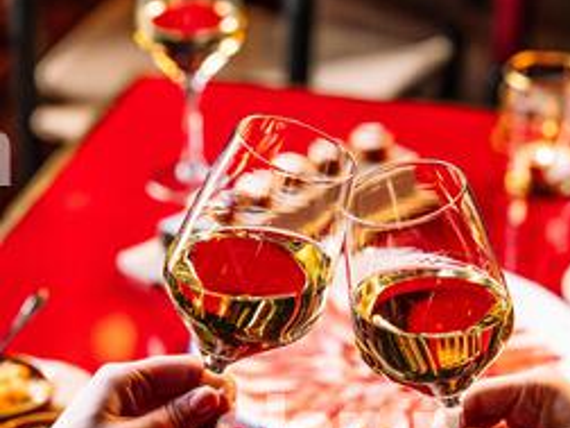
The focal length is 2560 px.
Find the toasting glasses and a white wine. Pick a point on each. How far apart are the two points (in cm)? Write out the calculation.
Toasting glasses: pixel (247, 288), depth ~ 133.0 cm
White wine: pixel (247, 288), depth ~ 133.0 cm
Offset in the image plane ~ 0.0 cm
Depth offset = 133.0 - 133.0 = 0.0 cm
Total distance = sqrt(offset in the image plane**2 + depth offset**2) = sqrt(0.0**2 + 0.0**2) = 0.0 cm
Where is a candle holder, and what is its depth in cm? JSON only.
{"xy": [546, 121], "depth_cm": 182.9}
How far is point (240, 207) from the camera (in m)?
1.339
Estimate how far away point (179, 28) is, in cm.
180.9
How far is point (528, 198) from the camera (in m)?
1.789
